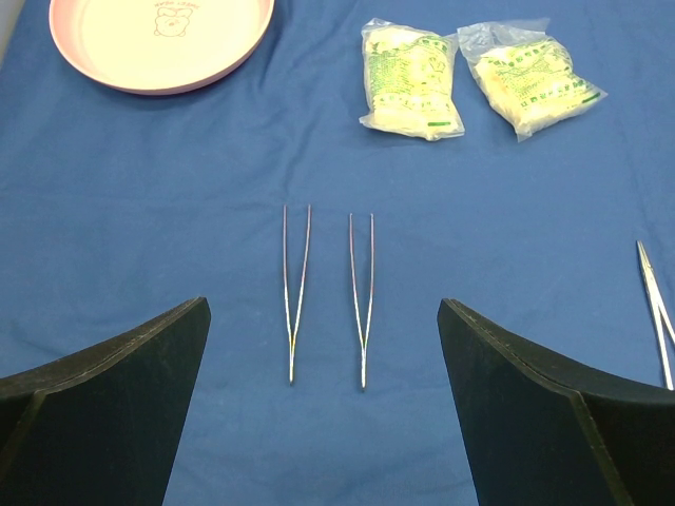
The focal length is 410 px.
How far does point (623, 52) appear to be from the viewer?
0.387 meters

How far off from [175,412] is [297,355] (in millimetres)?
178

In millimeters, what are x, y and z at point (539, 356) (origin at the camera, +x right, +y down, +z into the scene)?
(44, 22, 90)

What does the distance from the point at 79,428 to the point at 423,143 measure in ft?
1.073

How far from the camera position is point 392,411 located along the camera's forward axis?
284 mm

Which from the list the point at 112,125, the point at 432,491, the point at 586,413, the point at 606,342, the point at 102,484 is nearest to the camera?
the point at 586,413

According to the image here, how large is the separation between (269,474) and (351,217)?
193 mm

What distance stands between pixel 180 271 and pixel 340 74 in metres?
0.224

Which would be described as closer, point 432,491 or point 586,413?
point 586,413

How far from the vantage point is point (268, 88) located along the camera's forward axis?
37.0cm

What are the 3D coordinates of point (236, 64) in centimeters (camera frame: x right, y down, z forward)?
(-9.2, -17.1, 36.3)

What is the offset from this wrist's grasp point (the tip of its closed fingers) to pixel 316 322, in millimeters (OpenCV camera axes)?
(-11, 28, 154)

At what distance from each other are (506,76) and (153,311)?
0.345 meters

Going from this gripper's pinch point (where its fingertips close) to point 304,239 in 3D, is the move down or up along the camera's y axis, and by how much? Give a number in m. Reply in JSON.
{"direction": "up", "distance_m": 0.033}

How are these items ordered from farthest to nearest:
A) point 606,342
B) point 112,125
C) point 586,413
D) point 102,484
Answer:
point 112,125 → point 606,342 → point 102,484 → point 586,413

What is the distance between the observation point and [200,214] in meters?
0.330

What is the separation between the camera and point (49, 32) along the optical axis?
1.301ft

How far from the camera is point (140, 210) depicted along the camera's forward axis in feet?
1.088

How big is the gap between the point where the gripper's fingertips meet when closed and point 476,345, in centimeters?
5.8

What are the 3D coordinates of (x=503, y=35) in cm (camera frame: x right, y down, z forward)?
(15.0, -20.4, 37.5)

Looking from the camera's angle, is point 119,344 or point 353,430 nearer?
point 119,344

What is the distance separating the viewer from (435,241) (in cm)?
32.4

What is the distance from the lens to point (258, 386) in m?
0.289

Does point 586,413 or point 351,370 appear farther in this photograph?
point 351,370

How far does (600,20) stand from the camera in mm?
400

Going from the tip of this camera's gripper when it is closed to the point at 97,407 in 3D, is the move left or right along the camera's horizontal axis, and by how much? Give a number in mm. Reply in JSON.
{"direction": "left", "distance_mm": 43}

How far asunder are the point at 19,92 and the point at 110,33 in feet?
0.324
